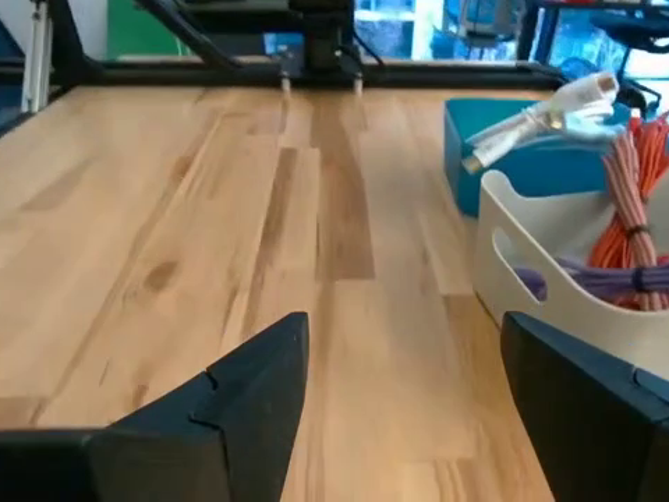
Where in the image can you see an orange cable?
(652, 149)

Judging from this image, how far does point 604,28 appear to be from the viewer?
2.65m

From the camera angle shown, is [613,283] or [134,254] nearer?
[613,283]

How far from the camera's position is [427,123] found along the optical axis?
21.98 inches

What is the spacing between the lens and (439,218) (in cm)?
38.2

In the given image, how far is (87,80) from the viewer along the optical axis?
67.4 centimetres

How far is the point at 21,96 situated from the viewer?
0.64 meters

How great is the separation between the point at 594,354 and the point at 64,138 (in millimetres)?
580

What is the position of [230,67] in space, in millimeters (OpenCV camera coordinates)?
(-150, -268, 673)

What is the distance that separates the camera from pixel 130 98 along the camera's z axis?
25.02 inches

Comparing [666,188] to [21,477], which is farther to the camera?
[666,188]

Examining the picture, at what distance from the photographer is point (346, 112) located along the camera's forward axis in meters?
0.59

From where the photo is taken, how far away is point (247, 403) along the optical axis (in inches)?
2.65

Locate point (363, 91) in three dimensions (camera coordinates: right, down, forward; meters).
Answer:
(0.043, -0.233, 0.658)

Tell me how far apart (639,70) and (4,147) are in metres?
4.03

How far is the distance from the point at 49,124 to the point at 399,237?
455 millimetres

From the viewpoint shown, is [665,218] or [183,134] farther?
[183,134]

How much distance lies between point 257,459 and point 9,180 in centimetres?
48.1
